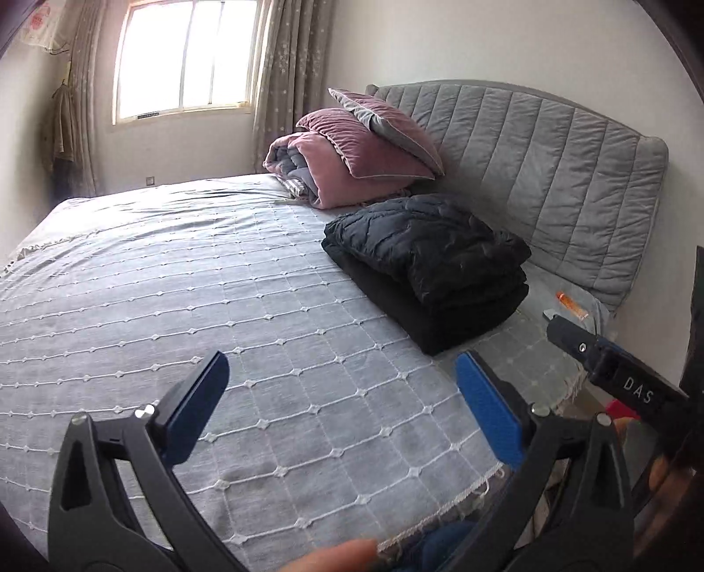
Operator: Is the separation between the pink pillows at (365, 150) and the camera under 17 in? Reply YES or NO.
Robot: NO
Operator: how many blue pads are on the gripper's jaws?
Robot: there are two blue pads.
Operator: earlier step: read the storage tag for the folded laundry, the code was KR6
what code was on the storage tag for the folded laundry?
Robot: it was KR6
Operator: Let me know whether the bed at (264, 335) is farther from the camera than 7 in. Reply YES or NO.
Robot: YES
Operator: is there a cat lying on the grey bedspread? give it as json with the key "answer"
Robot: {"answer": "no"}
Operator: Estimate how far from the lens the black puffer jacket at (429, 260) is. (Unit: inches) Round it.
Robot: 15 in
Operator: which one is more distant point (194, 111) or point (231, 135)
Robot: point (231, 135)
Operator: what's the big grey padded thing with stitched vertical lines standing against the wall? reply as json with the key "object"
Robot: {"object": "headboard"}
